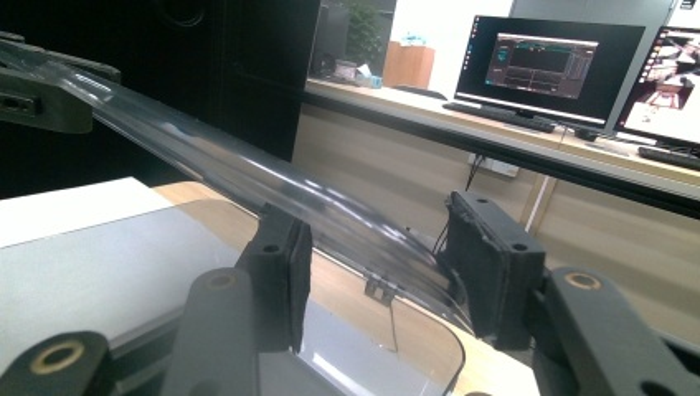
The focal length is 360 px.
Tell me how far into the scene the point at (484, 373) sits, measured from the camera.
Maybe 32.8 centimetres.
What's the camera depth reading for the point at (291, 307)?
Somewhere near 7.3 centimetres.
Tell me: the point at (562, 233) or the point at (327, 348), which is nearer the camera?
Pretty sure it's the point at (327, 348).
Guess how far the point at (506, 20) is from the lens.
Looks like 144.6 centimetres.
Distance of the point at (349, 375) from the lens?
27.0 centimetres.
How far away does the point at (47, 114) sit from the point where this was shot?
Its depth is about 17.0 centimetres.
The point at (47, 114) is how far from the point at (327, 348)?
Straight line: 23.9 centimetres.
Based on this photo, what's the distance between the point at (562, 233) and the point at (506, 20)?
approx 87.6 centimetres
